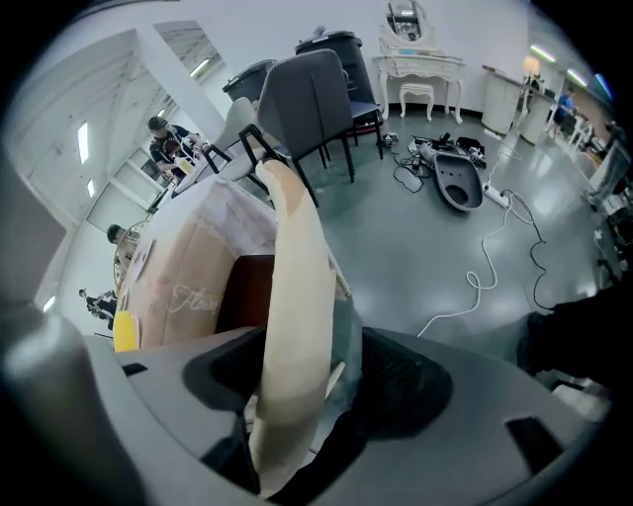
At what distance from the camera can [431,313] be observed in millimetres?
537

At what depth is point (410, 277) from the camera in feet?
2.088

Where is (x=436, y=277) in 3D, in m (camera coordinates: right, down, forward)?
(0.601, 0.097, 0.589)

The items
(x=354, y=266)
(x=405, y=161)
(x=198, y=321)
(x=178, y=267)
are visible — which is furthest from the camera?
(x=405, y=161)

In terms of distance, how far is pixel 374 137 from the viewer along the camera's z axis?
1167 mm

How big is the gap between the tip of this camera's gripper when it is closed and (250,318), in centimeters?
32.5

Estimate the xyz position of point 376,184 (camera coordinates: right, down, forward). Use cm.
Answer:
(45.2, -50.5, 92.8)

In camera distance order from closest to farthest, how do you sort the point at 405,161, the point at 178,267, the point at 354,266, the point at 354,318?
the point at 178,267
the point at 354,318
the point at 354,266
the point at 405,161

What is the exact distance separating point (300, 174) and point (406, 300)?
0.852 m

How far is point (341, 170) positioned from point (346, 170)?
0.043 meters

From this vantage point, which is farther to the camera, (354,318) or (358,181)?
(358,181)

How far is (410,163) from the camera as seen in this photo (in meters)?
0.897

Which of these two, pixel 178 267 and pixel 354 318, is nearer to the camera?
pixel 178 267

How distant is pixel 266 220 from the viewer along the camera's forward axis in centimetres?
44.4

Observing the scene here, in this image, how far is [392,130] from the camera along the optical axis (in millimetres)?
1132

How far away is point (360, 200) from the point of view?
0.919m

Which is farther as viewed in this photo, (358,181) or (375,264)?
(358,181)

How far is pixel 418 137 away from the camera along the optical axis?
3.120ft

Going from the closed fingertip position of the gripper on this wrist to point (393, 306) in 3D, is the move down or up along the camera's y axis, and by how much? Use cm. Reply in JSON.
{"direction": "down", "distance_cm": 17.5}

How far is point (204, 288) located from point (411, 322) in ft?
2.531

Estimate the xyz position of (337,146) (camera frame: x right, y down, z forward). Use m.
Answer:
(0.265, -1.099, 1.278)

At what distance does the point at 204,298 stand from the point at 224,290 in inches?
2.74

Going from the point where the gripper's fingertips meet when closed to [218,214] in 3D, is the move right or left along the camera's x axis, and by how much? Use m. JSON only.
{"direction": "left", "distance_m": 0.211}

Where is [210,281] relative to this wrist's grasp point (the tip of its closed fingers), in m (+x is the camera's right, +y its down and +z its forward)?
(-0.236, 0.005, 0.212)

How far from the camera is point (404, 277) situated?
648mm

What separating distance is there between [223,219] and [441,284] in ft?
2.921

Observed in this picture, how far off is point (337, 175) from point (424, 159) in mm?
683
